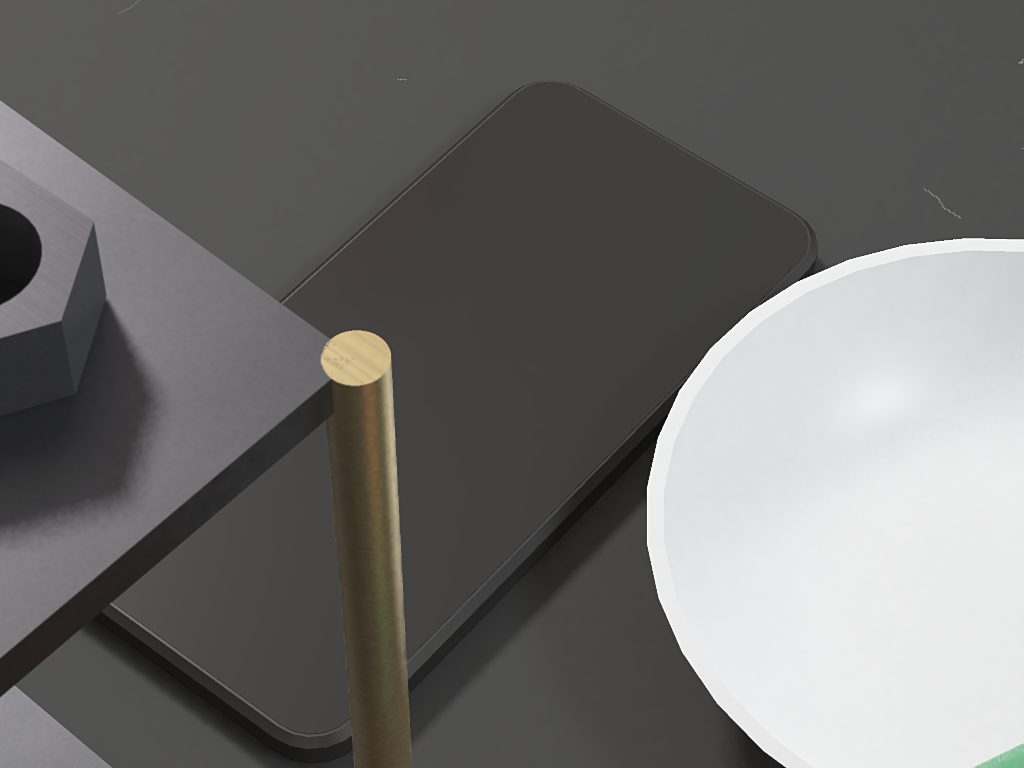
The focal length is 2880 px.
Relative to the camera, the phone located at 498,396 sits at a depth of 54 cm.
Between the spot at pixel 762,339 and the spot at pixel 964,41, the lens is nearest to the spot at pixel 762,339.
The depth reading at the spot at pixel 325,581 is 52 cm.
